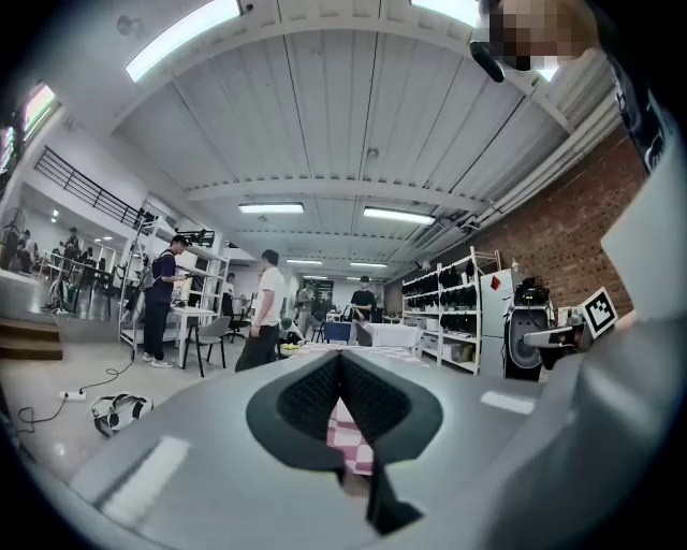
the depth at pixel (346, 124)? (Unit: m) Return JSON.
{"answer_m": 1.43}
From where the camera is, is pixel (229, 190) the more distant one compared to pixel (414, 274)? Return JSON.
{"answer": false}
Is pixel (320, 153) nearer to the point the photo was taken from than pixel (447, 280)? Return JSON.
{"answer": true}
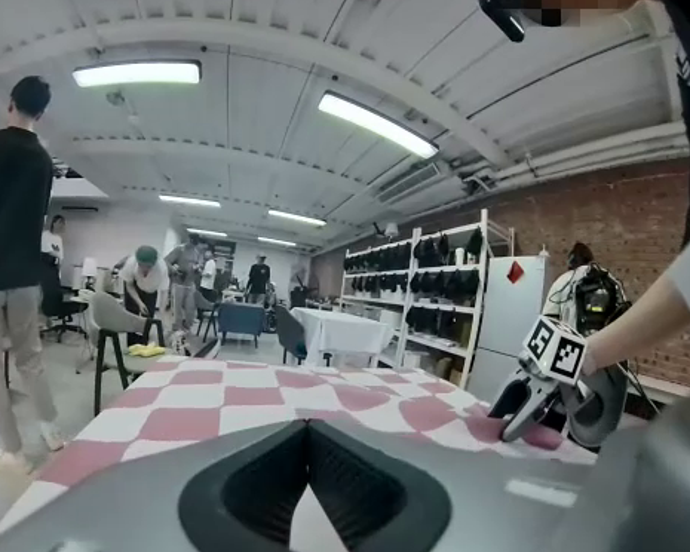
the depth at pixel (272, 336)? (Unit: m) Return JSON.
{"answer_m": 4.25}
From where the camera is, is pixel (407, 434) the more distant one compared to pixel (422, 282)? Return JSON.
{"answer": false}
Is pixel (288, 411) nearer to the point the photo was taken from than pixel (350, 362)? Return JSON.
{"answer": true}
